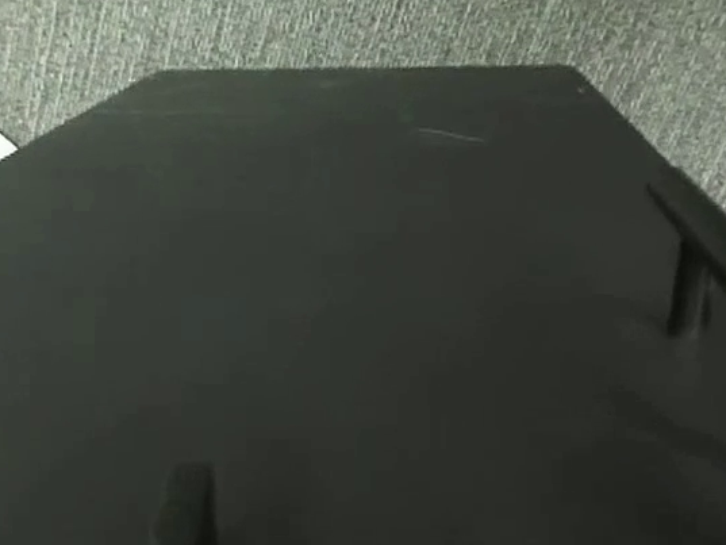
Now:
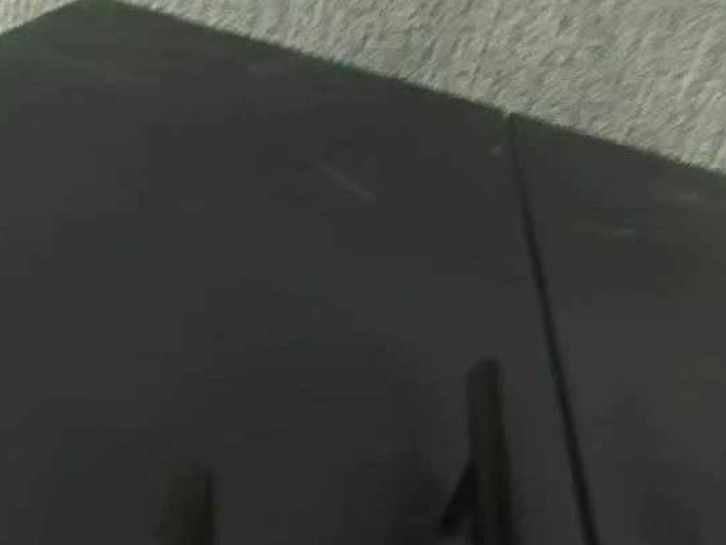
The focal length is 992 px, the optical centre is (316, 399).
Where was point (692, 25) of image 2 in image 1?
[715, 125]
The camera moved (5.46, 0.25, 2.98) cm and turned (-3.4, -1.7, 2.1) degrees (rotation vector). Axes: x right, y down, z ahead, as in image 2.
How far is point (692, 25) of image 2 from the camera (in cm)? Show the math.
Match in image 1: (715, 125)
Lens distortion: small
Corrected for the turn = (715, 125) rotated by (3.4, 1.7, -2.1) degrees = (746, 41)
Shift in x = 746 - 692 = 54 px
Pixels from centre = 746 - 316 = 430 px
Depth = (focal length * move right - pixels from centre * move ahead) / shift = (992 * 5.46 - 430 * 2.98) / 54 = (5416.32 - 1281.4) / 54 = 4134.92 / 54 = 76.6 cm
